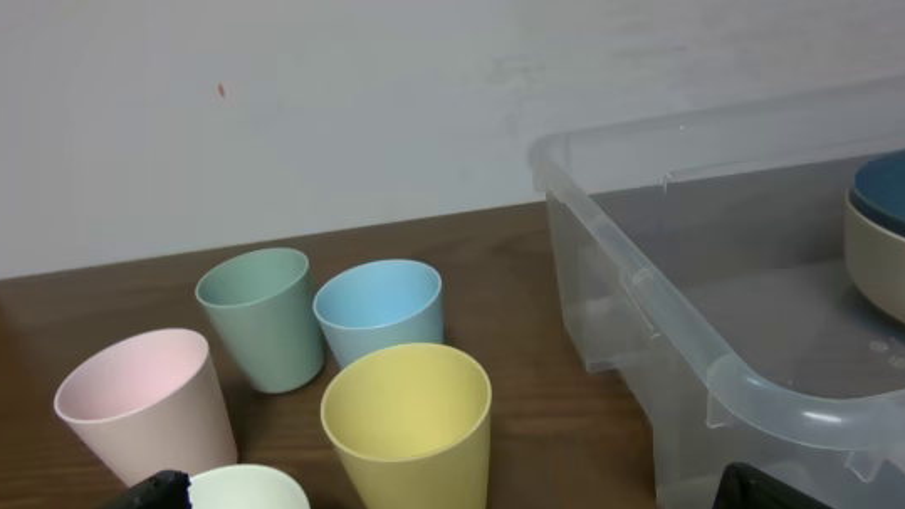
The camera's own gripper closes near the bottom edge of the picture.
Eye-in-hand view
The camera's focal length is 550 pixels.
The gripper's remaining advance to be level with the container at <853, 412> is 4.5 cm.
Measured left/right from the fingertips, the yellow cup at <407, 402> sits 1.8 cm to the left.
Along the tool axis, the yellow cup at <407, 402> sits beyond the tool tip by 16.2 cm.
